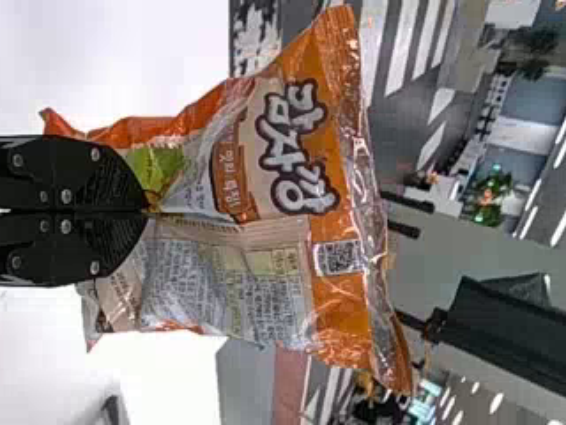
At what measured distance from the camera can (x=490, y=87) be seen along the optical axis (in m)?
12.643

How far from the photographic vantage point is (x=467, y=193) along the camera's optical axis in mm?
10048

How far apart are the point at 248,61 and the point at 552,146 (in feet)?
44.936

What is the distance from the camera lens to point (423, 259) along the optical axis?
2.449 meters

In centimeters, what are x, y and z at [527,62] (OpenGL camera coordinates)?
(745.0, 456.9, -1199.6)

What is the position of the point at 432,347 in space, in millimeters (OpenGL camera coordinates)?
(949, -864, -2493)

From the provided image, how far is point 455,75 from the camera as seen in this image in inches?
233.01

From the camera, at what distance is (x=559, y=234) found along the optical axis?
24.439 ft

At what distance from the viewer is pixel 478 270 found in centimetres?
239.7

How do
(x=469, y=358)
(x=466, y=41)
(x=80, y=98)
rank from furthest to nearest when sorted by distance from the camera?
1. (x=466, y=41)
2. (x=469, y=358)
3. (x=80, y=98)

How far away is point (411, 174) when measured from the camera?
21.222 feet

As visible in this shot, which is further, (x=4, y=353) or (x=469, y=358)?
(x=469, y=358)

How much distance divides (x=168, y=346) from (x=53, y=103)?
0.474 m

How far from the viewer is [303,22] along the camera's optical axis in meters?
2.118

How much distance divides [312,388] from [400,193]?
10.730 feet

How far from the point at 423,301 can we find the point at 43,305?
2315 millimetres

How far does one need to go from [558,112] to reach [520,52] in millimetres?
2161

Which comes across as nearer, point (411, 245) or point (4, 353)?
point (4, 353)

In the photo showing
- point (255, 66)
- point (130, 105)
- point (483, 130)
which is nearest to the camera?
point (130, 105)

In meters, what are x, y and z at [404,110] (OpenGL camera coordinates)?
(1.452, 1.228, -4.689)

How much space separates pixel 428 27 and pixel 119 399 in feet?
15.954

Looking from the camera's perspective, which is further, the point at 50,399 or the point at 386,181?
the point at 386,181

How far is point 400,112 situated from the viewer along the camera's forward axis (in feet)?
15.093
